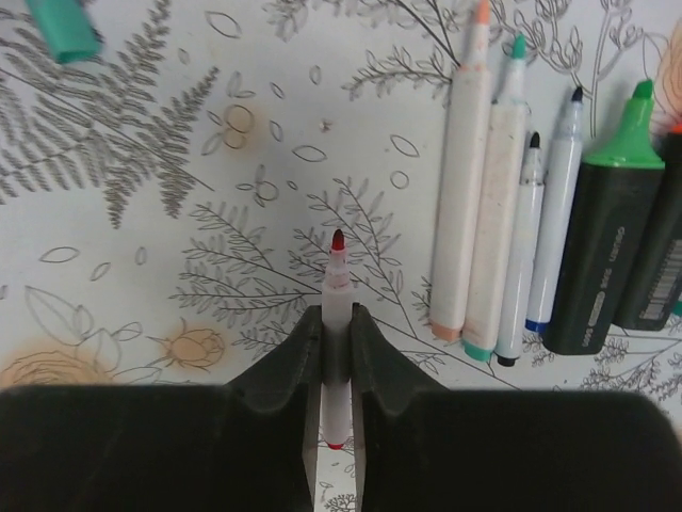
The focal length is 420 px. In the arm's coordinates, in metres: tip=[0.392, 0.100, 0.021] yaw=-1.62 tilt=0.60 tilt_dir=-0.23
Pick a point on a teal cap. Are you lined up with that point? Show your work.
Teal cap: pixel (62, 21)
Going straight down, the gripper lands at: (337, 314)
Offset right in the image ≈ -0.075 m
Offset up in the image ≈ 0.090 m
Image right, in the arm's axes = (cos(yaw), sin(yaw)) = (cos(-1.62), sin(-1.62)) = (-0.049, -0.999)
Image up, in the arm's axes = (-sin(yaw), cos(yaw)) = (0.999, -0.049)
Move = offset right × image right + offset up × image up = -0.075 × (-0.049, -0.999) + 0.090 × (0.999, -0.049) = (0.094, 0.071) m
New position = tip + move = (0.392, 0.100) + (0.094, 0.071) = (0.486, 0.171) m
Distance to move = √(0.094² + 0.071²) = 0.118 m
Lined up (within 0.02 m)? 0.118 ≥ 0.02, so no
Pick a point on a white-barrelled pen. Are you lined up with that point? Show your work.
White-barrelled pen: pixel (567, 143)
Going straight down, the gripper lands at: (337, 314)
Offset right in the image ≈ 0.077 m
Offset up in the image ≈ 0.059 m
Image right, in the arm's axes = (cos(yaw), sin(yaw)) = (cos(-1.62), sin(-1.62)) = (-0.049, -0.999)
Image up, in the arm's axes = (-sin(yaw), cos(yaw)) = (0.999, -0.049)
Move = offset right × image right + offset up × image up = 0.077 × (-0.049, -0.999) + 0.059 × (0.999, -0.049) = (0.055, -0.080) m
New position = tip + move = (0.392, 0.100) + (0.055, -0.080) = (0.447, 0.020) m
Distance to move = √(0.055² + (-0.080)²) = 0.097 m
Lined up (within 0.02 m)? 0.097 ≥ 0.02, so no
